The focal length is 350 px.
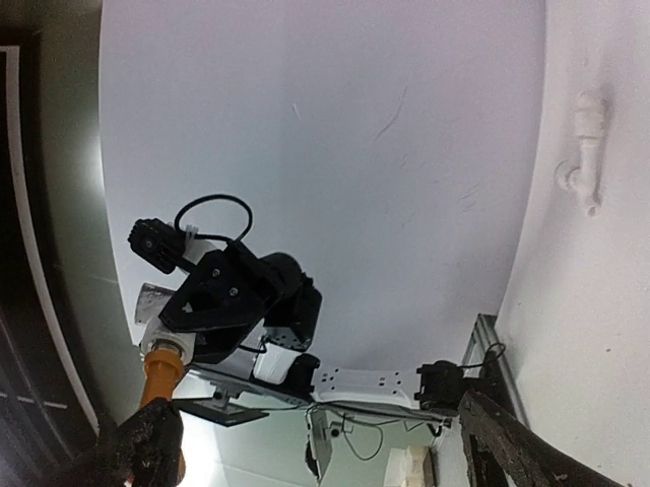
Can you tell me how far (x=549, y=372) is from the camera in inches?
15.43

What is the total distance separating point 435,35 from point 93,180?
4.228 feet

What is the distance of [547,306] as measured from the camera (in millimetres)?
442

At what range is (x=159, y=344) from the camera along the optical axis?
21.3 cm

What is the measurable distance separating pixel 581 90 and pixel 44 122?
1802 mm

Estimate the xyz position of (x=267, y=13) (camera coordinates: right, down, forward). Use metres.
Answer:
(-0.096, -0.444, 0.570)

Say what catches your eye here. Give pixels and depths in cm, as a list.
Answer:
- white faucet (586,152): 32.3 cm

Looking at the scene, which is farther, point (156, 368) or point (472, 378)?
point (472, 378)

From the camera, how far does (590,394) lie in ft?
0.933

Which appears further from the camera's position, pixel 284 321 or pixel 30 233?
pixel 30 233

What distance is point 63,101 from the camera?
3.617ft

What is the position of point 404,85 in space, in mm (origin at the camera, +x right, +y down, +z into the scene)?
(155, -282, 567)

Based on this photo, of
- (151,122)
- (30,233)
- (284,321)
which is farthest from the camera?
(30,233)

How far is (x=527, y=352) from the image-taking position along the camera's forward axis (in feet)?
1.581

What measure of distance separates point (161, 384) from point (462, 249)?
597 millimetres

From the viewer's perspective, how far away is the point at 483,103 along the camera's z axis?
0.541 m

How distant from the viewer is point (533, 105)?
515 millimetres

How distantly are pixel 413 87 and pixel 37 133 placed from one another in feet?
5.230
